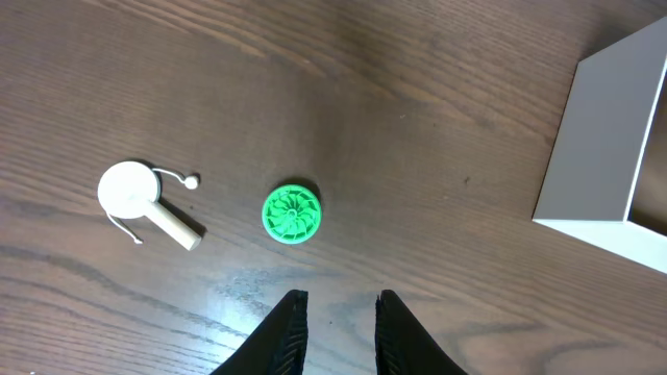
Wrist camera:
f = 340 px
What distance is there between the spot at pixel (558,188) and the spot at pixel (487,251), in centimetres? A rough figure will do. About 9cm.
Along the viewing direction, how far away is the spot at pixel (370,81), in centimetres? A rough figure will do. I'd say 34cm.
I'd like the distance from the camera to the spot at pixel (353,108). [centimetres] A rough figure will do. 34cm from the camera.
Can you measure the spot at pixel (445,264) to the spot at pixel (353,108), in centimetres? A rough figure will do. It's about 18cm.
